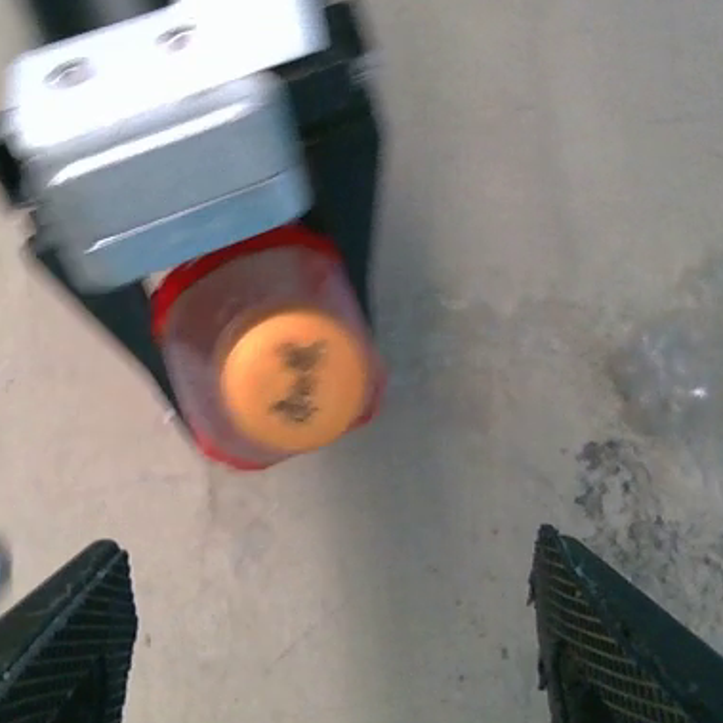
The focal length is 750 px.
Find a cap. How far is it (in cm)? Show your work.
Position in the image: (294, 367)
Endpoints: (220, 379), (369, 379)
Apparent size = 369 - 220 = 149 px
Real size: about 2.9 cm
Distance from the camera = focal length * real size / apparent size = 750 * 2.9 / 149 = 14.6 cm
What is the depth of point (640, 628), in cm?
6.7
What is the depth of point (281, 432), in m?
0.145
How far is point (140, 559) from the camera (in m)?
0.338
